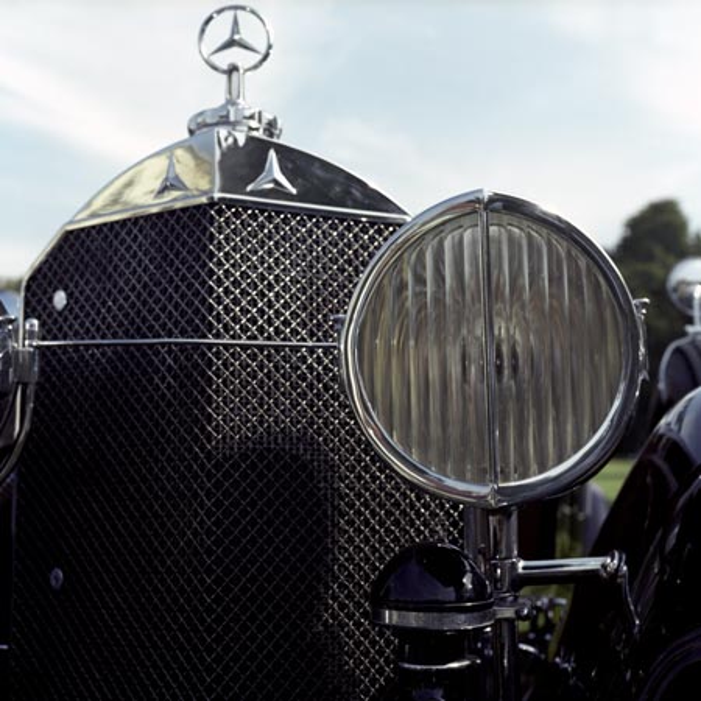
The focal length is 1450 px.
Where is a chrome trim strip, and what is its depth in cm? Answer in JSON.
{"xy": [231, 198], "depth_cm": 155.9}
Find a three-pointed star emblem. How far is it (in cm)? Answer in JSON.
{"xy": [236, 39], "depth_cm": 168.0}
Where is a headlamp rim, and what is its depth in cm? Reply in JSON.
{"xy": [558, 471], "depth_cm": 136.3}
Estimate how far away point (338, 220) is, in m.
1.615
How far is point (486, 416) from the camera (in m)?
1.382
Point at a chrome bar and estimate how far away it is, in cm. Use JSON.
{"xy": [178, 341], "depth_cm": 153.3}
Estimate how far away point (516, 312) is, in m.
1.387
